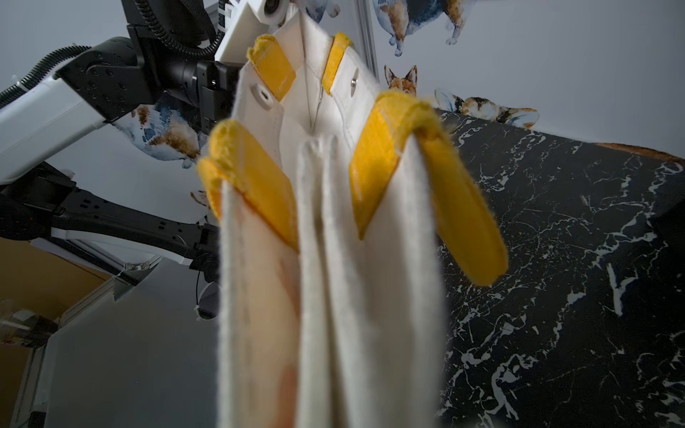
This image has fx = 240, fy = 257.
**Between the surface at (202, 246) and the surface at (222, 183), which is at greater depth?**
The surface at (202, 246)

**Between the surface at (455, 333) and the surface at (556, 142), which is at greater depth?**
The surface at (556, 142)

**Between the surface at (182, 42) and the surface at (590, 269), which is at greater depth?**
The surface at (590, 269)

**What's the distance from my viewpoint to the surface at (452, 81)?**
About 0.698 m

